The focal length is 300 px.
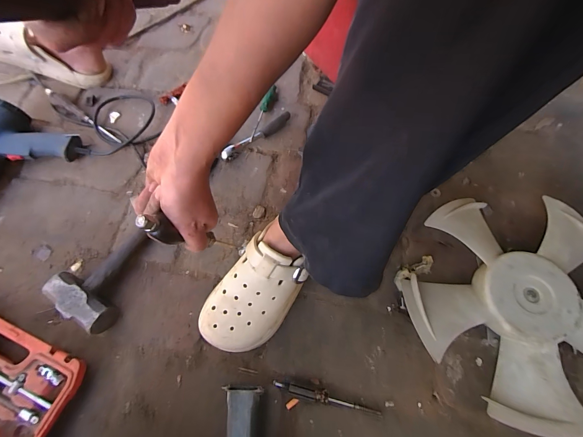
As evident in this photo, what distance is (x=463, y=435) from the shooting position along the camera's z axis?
382mm

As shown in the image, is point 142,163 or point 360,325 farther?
point 142,163

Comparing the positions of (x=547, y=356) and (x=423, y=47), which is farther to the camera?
(x=547, y=356)

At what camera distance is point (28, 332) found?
0.435 meters

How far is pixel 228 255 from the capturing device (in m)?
0.492

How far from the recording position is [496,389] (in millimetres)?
366

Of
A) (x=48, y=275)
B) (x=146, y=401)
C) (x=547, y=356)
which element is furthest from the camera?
(x=48, y=275)

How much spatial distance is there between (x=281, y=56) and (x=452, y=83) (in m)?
0.197

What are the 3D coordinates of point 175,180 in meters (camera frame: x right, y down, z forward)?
(-0.104, -0.034, 0.267)

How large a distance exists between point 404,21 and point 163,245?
473 mm

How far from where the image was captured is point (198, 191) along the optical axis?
28.1cm

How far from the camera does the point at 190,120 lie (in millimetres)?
269

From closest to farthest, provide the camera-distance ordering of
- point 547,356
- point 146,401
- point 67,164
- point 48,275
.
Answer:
point 547,356 → point 146,401 → point 48,275 → point 67,164

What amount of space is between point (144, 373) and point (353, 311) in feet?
1.037

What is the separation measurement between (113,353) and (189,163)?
349mm

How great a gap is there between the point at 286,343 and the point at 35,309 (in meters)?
0.399

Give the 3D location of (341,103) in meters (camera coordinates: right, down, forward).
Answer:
(0.030, -0.071, 0.183)

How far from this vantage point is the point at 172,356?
436mm

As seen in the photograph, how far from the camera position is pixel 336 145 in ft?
0.679

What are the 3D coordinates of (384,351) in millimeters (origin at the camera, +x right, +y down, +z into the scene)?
(131, 188, 422)

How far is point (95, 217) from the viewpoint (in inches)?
20.88

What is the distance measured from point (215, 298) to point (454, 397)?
343 mm

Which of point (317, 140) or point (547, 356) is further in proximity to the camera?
point (547, 356)
